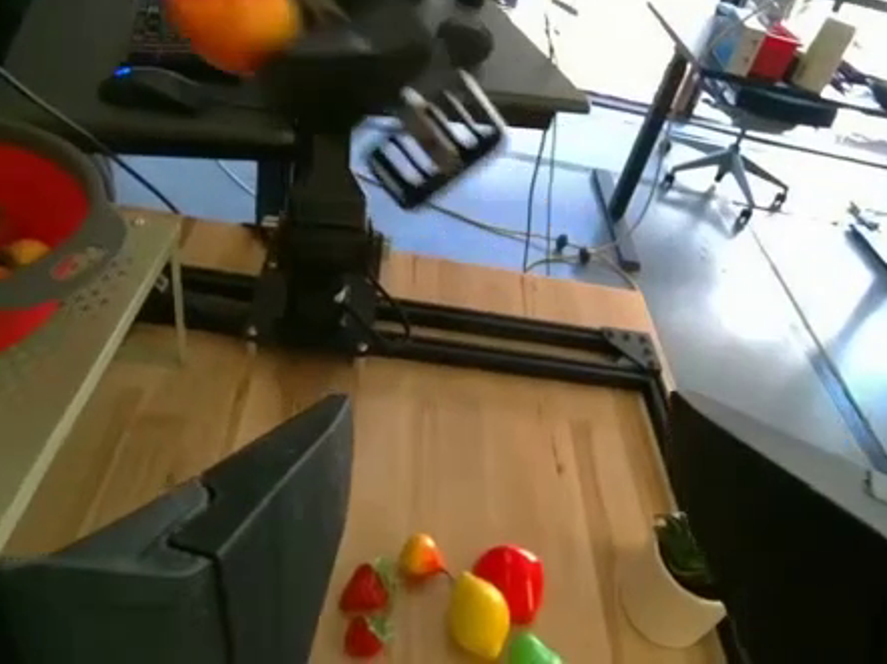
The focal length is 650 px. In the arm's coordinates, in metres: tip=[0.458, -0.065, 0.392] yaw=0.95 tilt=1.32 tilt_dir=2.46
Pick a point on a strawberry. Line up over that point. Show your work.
Strawberry: pixel (370, 632)
Spot straight below the gripper: below the image
Offset right in the image ≈ 0.001 m
Offset up in the image ≈ 0.151 m
Image right, in the arm's axes = (cos(yaw), sin(yaw)) = (cos(0.95), sin(0.95)) = (0.582, 0.813)
Image up, in the arm's axes = (-sin(yaw), cos(yaw)) = (-0.813, 0.582)
Move = offset right · image right + offset up · image up = 0.001 · (0.582, 0.813) + 0.151 · (-0.813, 0.582) = (-0.122, 0.089) m
Target = tip + move = (0.458, -0.065) + (-0.122, 0.089) = (0.336, 0.024) m
Distance to move = √((-0.122)² + 0.089²) = 0.151 m
Lined up before the move (within 0.02 m)? 0.151 ≥ 0.02, so no
